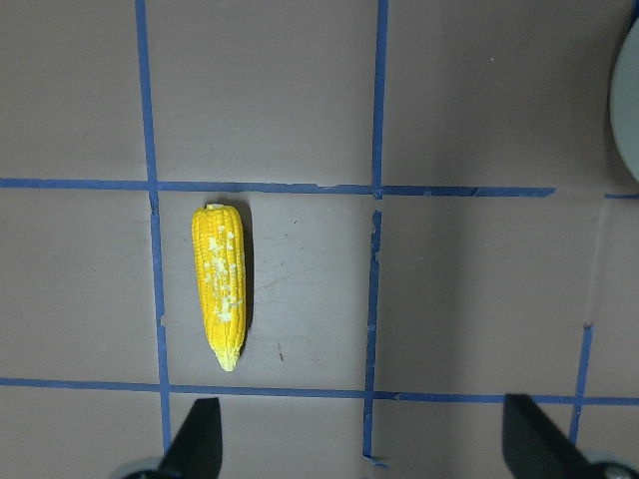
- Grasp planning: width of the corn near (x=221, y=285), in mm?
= 48
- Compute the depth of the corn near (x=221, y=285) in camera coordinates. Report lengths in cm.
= 46.4
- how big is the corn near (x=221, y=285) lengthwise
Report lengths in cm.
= 18.3
